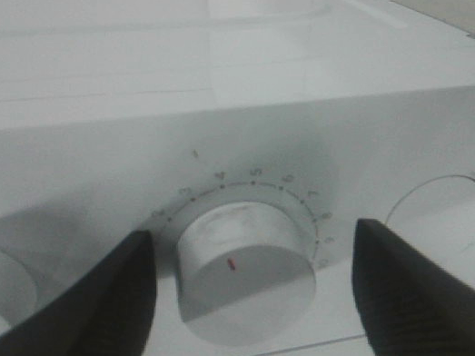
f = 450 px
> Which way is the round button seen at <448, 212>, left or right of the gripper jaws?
right
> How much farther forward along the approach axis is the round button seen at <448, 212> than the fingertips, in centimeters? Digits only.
2.0
